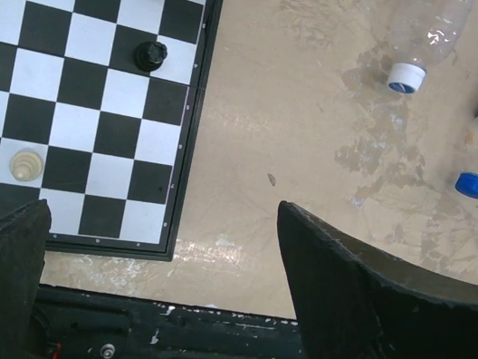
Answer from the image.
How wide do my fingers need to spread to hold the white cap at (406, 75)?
Approximately 30 millimetres.
